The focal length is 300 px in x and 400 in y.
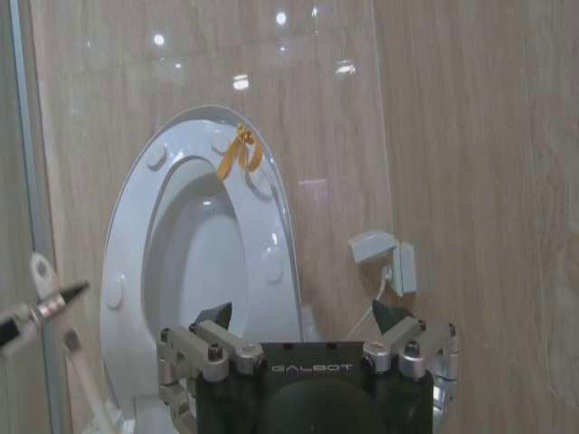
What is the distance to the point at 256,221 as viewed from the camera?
1.769 ft

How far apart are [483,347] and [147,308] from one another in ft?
2.035

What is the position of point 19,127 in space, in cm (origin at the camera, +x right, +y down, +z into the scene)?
(-82.7, -21.6, 87.4)

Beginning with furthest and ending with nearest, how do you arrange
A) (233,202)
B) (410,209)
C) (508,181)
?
(410,209), (233,202), (508,181)

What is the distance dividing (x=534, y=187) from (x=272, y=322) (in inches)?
15.65

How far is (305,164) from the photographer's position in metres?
0.892

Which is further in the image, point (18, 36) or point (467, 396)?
point (18, 36)

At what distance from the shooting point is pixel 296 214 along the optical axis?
88.9 centimetres

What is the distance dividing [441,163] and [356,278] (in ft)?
1.176

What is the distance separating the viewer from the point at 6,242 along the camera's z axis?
0.821 meters

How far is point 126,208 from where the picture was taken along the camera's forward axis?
0.572 metres

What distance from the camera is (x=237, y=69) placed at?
910 millimetres

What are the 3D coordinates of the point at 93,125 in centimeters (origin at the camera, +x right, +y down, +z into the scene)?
(-63.1, -23.1, 91.8)

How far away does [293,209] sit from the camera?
0.886m

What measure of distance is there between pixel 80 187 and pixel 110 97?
0.236 metres

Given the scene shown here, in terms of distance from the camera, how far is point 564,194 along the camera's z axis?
1.068 feet

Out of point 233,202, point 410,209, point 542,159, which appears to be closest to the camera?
point 542,159

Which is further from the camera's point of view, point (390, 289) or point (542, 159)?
point (390, 289)

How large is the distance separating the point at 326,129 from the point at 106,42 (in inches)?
28.47

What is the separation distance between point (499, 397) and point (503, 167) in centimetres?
28.5

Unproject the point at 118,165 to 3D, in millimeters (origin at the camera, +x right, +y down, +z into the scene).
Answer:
(-548, -135, 917)

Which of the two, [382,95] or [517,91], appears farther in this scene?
[382,95]

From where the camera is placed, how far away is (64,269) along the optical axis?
90.5cm
